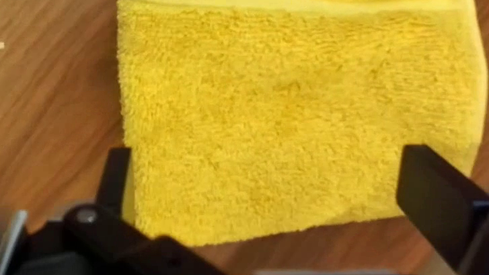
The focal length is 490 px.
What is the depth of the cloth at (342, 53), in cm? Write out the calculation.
Actual size ≈ 18.0 cm
Edges: (118, 61), (483, 49)
Apparent size = √((483 - 118)² + (61 - 49)²) = 365 px
Depth = focal length · actual size / apparent size = 490 · 18.0 / 365 = 24.2 cm
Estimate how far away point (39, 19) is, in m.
0.246
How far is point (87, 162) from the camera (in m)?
0.263
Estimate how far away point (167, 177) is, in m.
0.250
